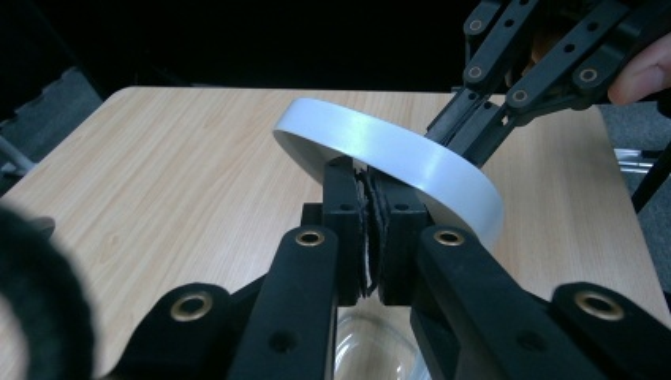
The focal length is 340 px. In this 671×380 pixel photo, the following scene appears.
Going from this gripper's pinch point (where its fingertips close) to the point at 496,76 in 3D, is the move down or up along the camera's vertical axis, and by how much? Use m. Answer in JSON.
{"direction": "up", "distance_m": 0.056}

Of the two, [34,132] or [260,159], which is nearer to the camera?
[260,159]

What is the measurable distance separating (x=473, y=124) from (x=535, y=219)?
15.7 cm

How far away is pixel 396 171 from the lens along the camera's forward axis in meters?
0.096

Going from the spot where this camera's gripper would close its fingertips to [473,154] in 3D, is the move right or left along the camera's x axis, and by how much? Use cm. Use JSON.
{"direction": "right", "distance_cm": 5.1}

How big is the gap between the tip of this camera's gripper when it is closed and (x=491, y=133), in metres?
0.076

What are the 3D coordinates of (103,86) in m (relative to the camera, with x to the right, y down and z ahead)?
(-0.782, -0.351, 1.148)

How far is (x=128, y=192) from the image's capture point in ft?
1.169

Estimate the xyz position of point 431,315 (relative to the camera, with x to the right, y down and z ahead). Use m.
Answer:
(0.022, 0.029, 0.079)

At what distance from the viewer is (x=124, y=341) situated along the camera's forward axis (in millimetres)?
252

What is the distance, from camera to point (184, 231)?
0.311 m

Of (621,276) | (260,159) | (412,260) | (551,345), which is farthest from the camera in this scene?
(260,159)

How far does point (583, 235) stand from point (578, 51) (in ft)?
0.541

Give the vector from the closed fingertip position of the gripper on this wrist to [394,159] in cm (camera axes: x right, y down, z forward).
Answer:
(0.7, -1.1, -1.5)

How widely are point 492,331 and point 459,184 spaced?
0.053 meters

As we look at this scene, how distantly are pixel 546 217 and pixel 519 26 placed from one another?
16.8 cm

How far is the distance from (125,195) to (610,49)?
1.308ft

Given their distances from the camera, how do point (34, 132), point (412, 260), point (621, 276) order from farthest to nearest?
point (34, 132)
point (621, 276)
point (412, 260)

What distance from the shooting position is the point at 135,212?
0.336 m

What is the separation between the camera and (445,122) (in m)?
0.162

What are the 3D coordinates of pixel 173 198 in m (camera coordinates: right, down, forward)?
(-0.162, 0.008, 0.341)

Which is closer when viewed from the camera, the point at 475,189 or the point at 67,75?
the point at 475,189

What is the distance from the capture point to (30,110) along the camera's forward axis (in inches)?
66.19

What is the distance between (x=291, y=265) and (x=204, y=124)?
0.386 metres

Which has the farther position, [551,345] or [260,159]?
[260,159]

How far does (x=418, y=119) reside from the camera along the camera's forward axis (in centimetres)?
36.4

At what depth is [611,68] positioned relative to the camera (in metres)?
0.139
